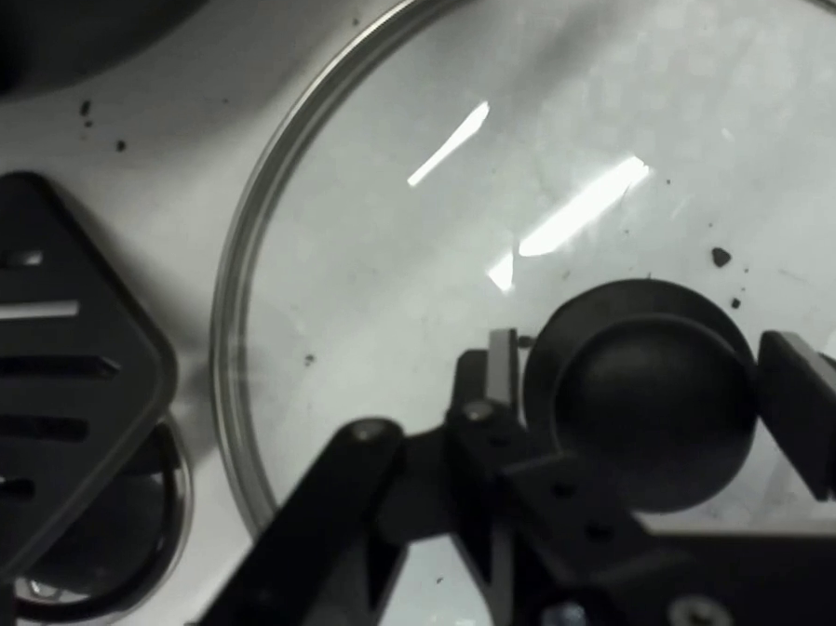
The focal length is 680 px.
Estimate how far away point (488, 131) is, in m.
0.212
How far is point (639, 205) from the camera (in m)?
0.212
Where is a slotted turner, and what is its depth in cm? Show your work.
Pixel: (35, 398)
Edge pixels: (46, 181), (46, 552)
Size in pixels = 552 - 181 = 371 px
Real size ≈ 11.4 cm
Distance = focal length · real size / size in pixels = 680 · 11.4 / 371 = 20.9 cm
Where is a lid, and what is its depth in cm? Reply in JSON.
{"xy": [659, 236], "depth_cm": 21.3}
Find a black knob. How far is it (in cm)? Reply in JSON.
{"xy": [656, 413], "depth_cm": 15.2}
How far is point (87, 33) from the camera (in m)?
0.174
